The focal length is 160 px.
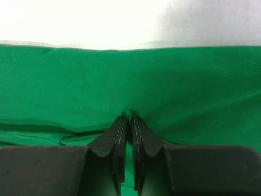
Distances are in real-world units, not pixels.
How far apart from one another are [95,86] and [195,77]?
0.08 metres

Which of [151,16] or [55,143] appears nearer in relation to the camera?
[151,16]

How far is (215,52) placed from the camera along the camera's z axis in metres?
0.12

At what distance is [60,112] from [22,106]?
0.04m

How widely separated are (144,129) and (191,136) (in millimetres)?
59

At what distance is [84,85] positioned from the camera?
0.14 meters

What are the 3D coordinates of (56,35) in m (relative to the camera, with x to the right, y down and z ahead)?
(-0.064, -0.054, 0.139)

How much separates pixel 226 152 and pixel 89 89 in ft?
0.41

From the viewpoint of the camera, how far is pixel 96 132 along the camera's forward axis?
15.9cm

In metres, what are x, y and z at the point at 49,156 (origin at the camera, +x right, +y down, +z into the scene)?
(-0.016, 0.012, 0.032)

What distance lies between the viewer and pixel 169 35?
0.12 meters

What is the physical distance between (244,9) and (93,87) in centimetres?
12.5

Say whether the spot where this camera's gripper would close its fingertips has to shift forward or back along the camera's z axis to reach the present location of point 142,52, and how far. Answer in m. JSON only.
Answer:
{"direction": "back", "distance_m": 0.024}

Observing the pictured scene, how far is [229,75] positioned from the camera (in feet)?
0.38

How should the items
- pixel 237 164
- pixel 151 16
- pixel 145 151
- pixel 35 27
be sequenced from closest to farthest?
1. pixel 237 164
2. pixel 145 151
3. pixel 151 16
4. pixel 35 27

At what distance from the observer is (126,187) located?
169mm

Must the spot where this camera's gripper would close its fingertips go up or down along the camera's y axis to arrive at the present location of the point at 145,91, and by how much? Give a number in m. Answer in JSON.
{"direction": "up", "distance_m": 0.024}

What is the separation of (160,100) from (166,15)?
0.07 metres

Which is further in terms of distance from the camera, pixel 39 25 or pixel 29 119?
pixel 29 119

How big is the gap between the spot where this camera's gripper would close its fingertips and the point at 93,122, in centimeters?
3.3

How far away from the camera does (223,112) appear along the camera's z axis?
12.8 centimetres

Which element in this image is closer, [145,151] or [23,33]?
[145,151]

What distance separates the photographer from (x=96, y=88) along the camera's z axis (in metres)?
0.14

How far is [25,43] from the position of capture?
0.15 meters

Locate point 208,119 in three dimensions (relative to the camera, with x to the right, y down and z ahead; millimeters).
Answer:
(65, 18, 132)

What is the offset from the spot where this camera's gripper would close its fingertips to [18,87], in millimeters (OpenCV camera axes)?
(-109, -28, 10)

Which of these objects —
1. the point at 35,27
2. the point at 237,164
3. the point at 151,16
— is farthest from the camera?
the point at 35,27
